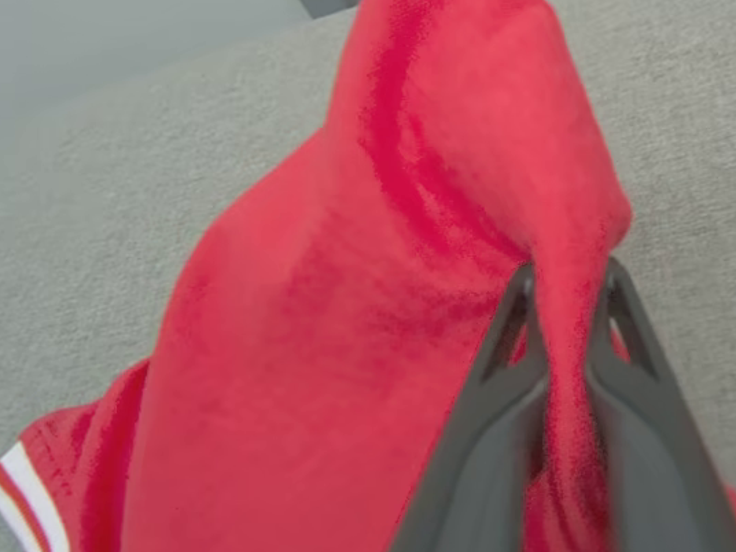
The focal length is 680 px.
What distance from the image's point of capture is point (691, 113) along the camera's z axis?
0.208 m

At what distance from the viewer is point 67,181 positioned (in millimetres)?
359

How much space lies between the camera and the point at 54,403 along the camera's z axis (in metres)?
0.280

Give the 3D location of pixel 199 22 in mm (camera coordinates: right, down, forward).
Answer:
(-160, -248, 702)

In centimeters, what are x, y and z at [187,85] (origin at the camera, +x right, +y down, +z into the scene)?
(-8.8, -9.6, 36.7)

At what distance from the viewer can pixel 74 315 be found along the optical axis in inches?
11.78

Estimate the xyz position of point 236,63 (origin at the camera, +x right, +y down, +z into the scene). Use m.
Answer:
(-0.064, -0.106, 0.358)

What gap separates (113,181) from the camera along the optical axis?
1.113 ft

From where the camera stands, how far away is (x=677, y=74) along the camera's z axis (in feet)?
0.716

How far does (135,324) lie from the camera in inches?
11.00

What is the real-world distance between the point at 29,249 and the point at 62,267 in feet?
0.097

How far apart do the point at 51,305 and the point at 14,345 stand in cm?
2.0

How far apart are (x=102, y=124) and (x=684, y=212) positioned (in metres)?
0.300

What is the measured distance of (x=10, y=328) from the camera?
0.315m

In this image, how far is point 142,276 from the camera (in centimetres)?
29.2
